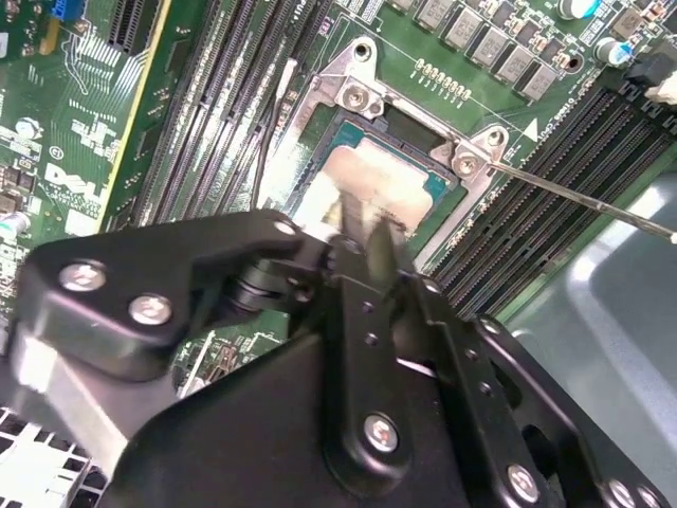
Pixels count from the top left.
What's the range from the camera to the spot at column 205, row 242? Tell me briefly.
Depth: 3.5 inches.

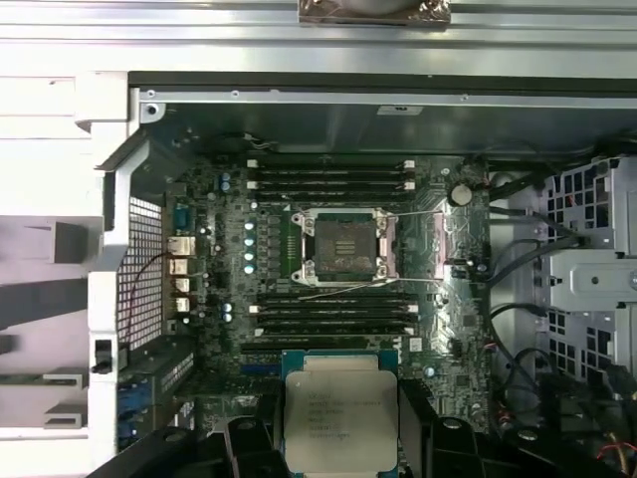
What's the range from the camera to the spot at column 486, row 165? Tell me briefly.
Depth: 15.4 inches.

